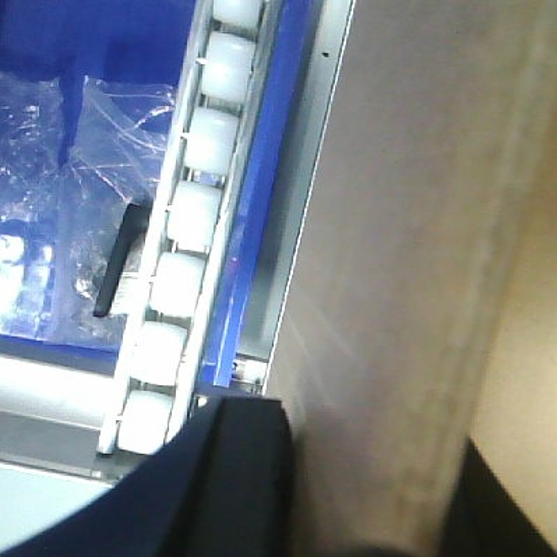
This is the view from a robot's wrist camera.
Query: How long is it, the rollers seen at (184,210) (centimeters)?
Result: ~3.3 centimeters
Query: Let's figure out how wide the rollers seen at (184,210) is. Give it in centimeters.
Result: ~2.3 centimeters
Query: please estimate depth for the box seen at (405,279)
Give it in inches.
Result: ~3.0 inches
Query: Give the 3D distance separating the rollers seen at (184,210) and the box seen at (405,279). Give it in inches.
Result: ~11.2 inches
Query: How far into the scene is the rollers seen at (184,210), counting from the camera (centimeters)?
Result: ~34.6 centimeters
